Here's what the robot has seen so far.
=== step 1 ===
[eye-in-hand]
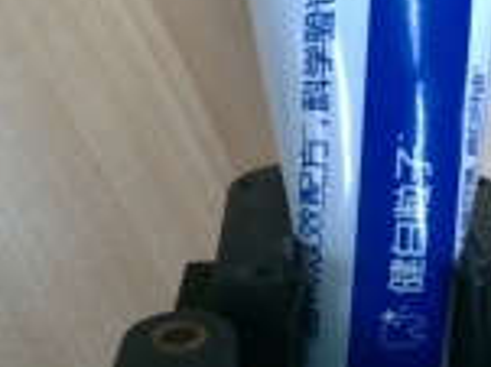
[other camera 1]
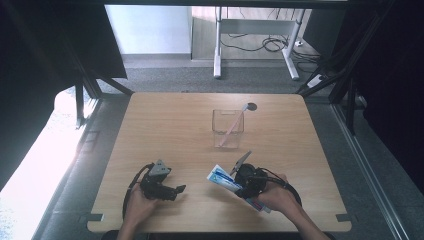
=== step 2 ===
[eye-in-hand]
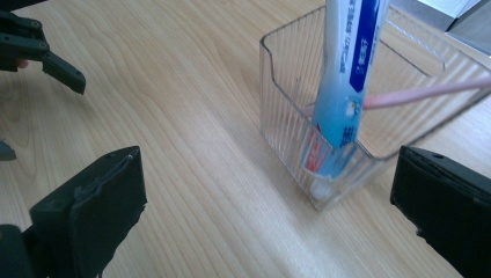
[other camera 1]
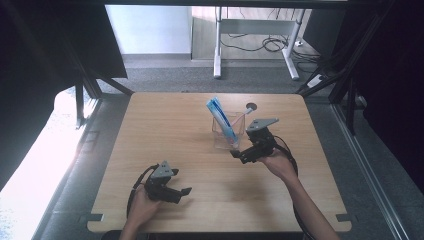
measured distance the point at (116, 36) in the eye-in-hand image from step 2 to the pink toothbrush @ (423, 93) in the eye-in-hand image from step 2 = 355 millimeters.
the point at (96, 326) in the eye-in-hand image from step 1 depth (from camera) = 166 millimeters.
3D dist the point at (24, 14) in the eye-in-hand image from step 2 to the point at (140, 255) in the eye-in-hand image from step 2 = 402 millimeters.
